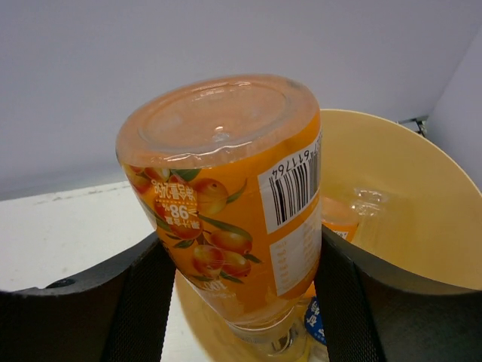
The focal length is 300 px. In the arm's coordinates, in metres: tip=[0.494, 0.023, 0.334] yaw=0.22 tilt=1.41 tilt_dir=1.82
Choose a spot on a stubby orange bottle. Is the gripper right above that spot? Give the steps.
Stubby orange bottle: pixel (227, 188)
Spot straight below the gripper: (244, 221)
Offset right in the picture: about 0.008 m (measured in the arm's xy plane; from this camera angle, the point appears left of the landing spot)
Offset up in the picture: about -0.021 m (measured in the arm's xy plane; from this camera angle, the point appears above the landing spot)
Picture right, in the arm's axes = (cos(yaw), sin(yaw)) = (cos(0.22), sin(0.22)) = (0.976, 0.218)
Picture up, in the arm's axes = (-sin(yaw), cos(yaw)) = (-0.218, 0.976)
Move = offset right * picture right + offset up * picture up = 0.008 * (0.976, 0.218) + (-0.021) * (-0.218, 0.976) = (0.012, -0.019) m
New position = tip + move = (0.494, 0.023) + (0.012, -0.019) = (0.506, 0.004) m
Length of the move = sqrt(0.012^2 + (-0.019)^2) = 0.022 m
Lined up (within 0.02 m)? 0.022 >= 0.02, so no
